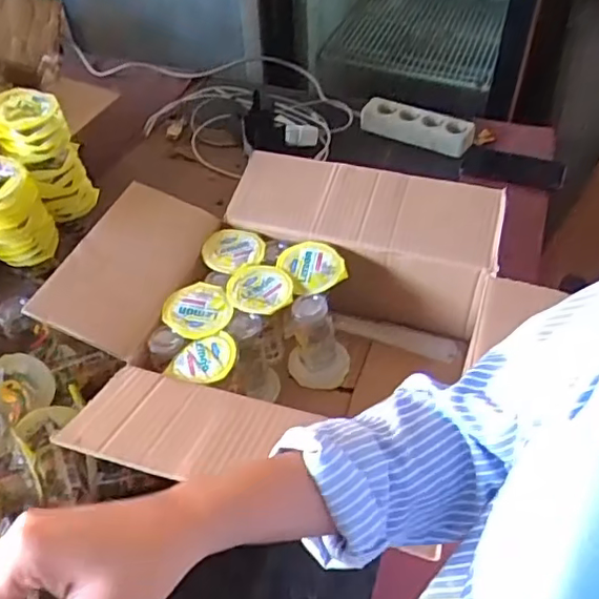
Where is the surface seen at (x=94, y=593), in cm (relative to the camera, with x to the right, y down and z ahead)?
(-8.9, 12.7, 27.1)

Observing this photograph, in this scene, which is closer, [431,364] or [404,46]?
[431,364]

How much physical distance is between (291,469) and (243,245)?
0.454 meters

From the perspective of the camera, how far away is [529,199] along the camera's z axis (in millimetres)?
1071

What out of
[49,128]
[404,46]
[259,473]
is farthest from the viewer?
[404,46]

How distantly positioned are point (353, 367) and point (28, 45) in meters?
0.803

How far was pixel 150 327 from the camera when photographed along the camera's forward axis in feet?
2.217

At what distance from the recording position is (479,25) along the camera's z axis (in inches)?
65.01

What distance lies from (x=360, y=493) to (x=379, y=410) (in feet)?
0.207

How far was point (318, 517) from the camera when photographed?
0.338 meters

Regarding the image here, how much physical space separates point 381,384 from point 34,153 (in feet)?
1.612

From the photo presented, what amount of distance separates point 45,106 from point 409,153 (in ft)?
2.172

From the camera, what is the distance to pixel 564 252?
46.99 inches

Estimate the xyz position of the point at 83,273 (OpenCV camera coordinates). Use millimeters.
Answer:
(-237, -28, 686)

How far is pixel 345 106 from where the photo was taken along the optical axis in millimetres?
1220

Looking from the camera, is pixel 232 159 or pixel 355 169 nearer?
pixel 355 169

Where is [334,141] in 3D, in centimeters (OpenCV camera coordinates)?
(6.5, -29.2, 115.5)

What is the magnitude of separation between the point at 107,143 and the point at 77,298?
533mm

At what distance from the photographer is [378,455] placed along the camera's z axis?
0.355 m

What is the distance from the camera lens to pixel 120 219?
0.730m

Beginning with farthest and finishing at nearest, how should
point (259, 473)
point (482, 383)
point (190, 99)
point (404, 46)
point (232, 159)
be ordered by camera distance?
point (404, 46) > point (190, 99) > point (232, 159) > point (482, 383) > point (259, 473)

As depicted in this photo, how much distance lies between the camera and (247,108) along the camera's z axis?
46.02 inches

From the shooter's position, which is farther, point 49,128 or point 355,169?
point 355,169
